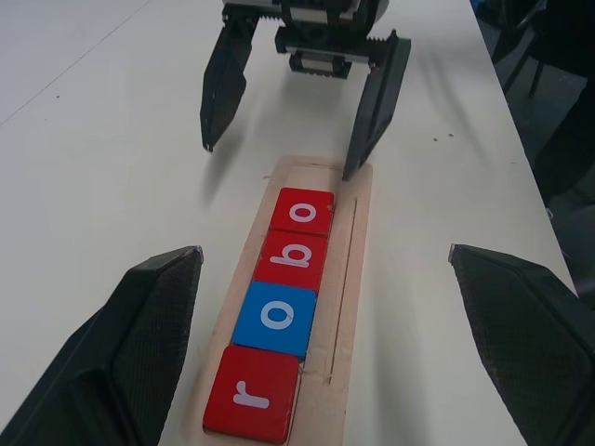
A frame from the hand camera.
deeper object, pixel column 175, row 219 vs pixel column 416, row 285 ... Pixel column 175, row 219.
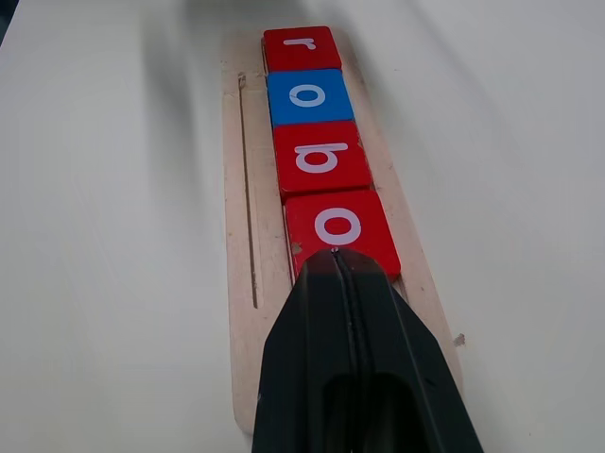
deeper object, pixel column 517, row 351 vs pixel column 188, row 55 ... Pixel column 188, row 55.
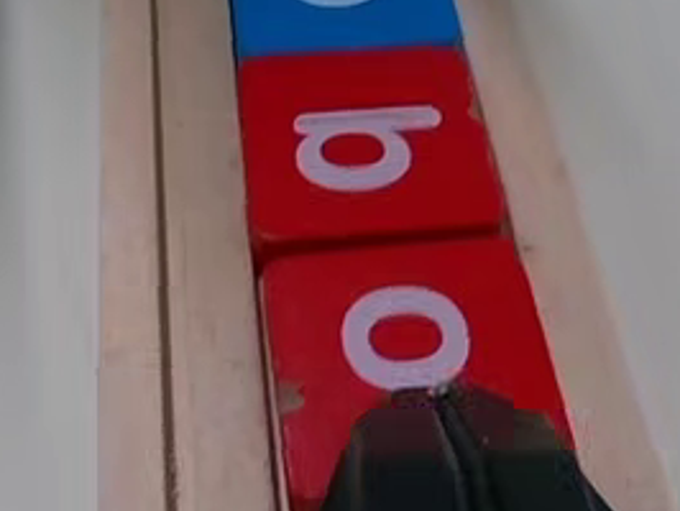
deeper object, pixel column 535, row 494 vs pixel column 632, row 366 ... Pixel column 632, row 366.
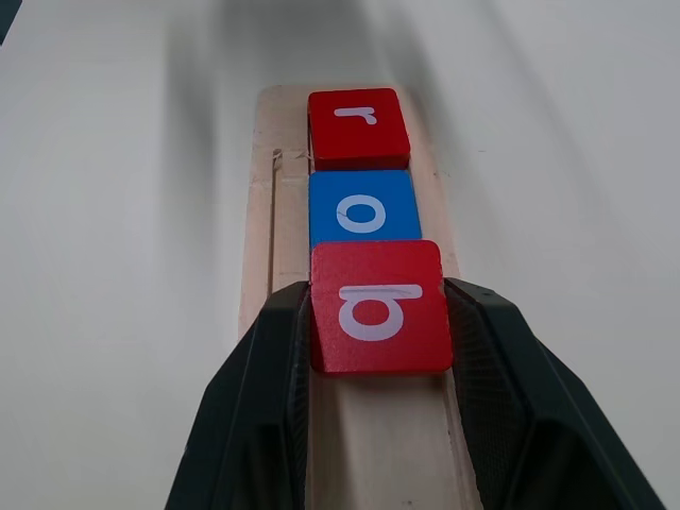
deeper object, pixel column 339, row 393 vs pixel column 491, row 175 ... Pixel column 491, row 175.
